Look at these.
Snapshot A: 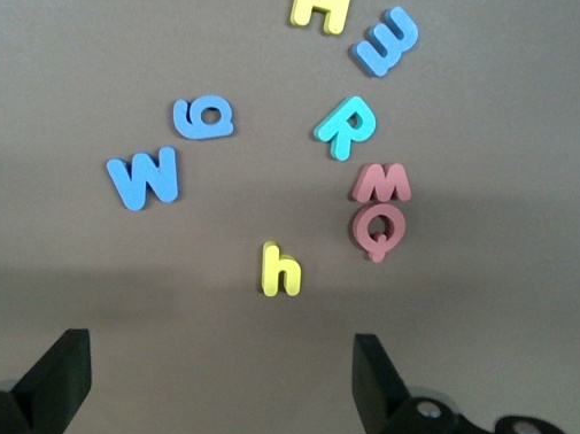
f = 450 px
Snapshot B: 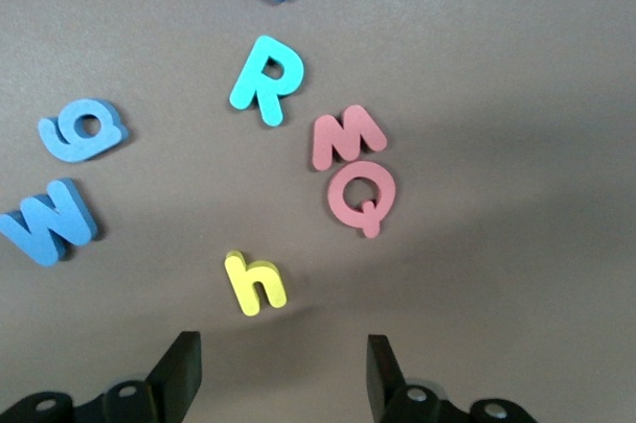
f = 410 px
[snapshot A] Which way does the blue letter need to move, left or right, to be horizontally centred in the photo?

right

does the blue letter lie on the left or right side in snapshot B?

left

